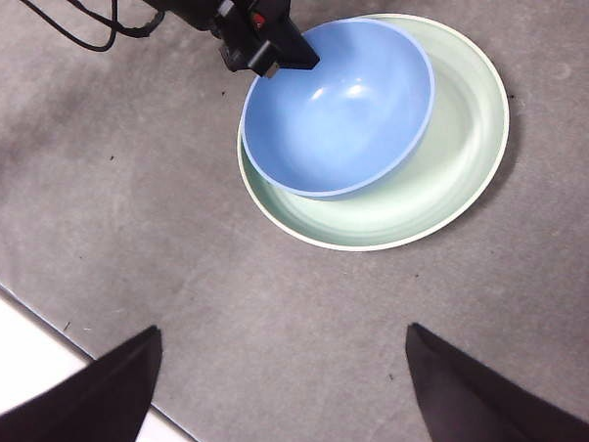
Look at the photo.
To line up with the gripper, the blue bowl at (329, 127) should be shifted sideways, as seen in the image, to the left.
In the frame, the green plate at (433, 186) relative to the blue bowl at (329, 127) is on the right.
